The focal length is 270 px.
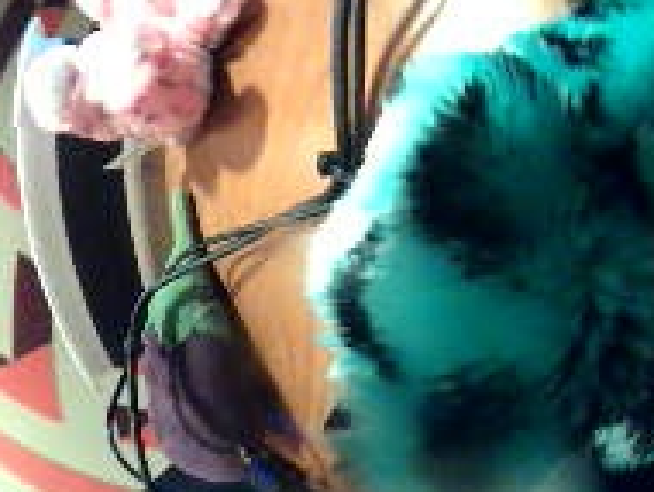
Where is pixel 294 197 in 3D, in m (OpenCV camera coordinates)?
(-0.016, -0.023, 0.128)

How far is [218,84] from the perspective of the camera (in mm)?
135

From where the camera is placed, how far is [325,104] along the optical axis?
0.330 ft

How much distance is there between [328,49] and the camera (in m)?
0.091

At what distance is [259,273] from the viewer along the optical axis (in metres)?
0.171

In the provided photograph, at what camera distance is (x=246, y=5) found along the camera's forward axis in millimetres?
106

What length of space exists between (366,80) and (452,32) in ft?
0.118

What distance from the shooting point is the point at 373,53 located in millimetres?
80

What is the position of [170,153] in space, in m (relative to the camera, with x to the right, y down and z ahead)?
(-0.131, -0.072, 0.194)

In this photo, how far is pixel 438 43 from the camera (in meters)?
0.066

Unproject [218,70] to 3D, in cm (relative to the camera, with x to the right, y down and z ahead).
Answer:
(-6.8, -10.3, 13.2)

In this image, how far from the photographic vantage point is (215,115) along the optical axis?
145 millimetres

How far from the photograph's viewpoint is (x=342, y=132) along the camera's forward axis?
0.089m
